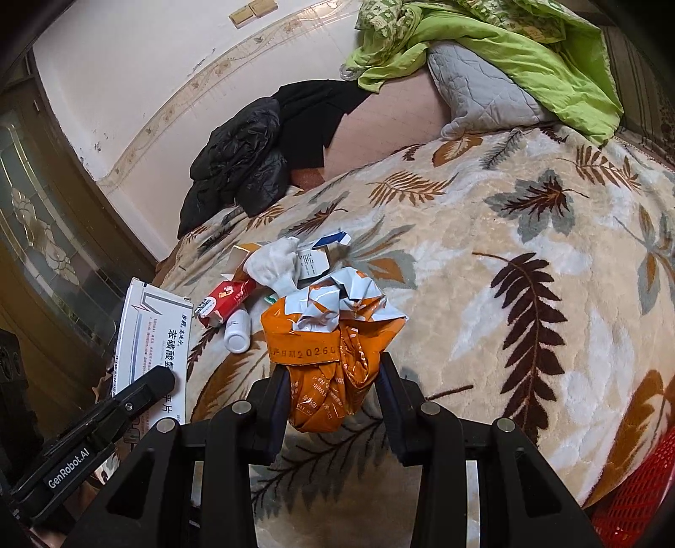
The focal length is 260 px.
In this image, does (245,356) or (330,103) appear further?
(330,103)

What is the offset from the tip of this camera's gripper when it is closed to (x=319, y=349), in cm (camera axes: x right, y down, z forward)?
(-0.7, -1.3, -2.6)

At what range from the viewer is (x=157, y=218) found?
102.5 cm

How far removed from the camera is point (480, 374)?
14.5cm

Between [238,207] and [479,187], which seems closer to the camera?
[479,187]

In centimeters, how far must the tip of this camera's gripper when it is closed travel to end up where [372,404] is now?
6.4

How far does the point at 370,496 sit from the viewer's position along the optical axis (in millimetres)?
125

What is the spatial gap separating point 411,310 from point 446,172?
0.947 feet

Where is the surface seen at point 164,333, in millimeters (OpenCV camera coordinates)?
(-113, 28, 146)

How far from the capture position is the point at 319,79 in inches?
26.29

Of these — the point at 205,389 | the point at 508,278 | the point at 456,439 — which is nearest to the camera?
the point at 456,439

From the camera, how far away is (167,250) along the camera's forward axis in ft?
3.762

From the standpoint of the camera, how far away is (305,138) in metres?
0.605

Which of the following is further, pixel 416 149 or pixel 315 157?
pixel 315 157

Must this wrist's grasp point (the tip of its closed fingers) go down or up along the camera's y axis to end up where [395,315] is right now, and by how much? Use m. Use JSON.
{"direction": "up", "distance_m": 0.026}

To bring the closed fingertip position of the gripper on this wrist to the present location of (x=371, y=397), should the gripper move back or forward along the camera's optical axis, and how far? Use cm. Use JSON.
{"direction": "forward", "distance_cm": 4.3}

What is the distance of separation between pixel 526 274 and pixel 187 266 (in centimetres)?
71.5

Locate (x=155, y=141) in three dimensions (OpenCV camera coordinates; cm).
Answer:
(-76.2, -64.4, 77.7)

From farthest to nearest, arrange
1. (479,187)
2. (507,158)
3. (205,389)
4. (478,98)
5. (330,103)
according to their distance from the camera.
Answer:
(330,103)
(478,98)
(507,158)
(479,187)
(205,389)

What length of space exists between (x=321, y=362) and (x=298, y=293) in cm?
3.2

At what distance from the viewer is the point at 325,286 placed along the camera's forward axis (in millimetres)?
115

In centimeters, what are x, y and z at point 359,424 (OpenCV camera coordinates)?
(1.9, 9.3, 16.3)

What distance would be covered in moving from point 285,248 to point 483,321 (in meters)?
0.206

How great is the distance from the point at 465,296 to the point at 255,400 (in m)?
0.180

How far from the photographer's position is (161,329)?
0.477ft

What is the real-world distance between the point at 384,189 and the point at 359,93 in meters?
0.386

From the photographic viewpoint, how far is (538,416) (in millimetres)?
105
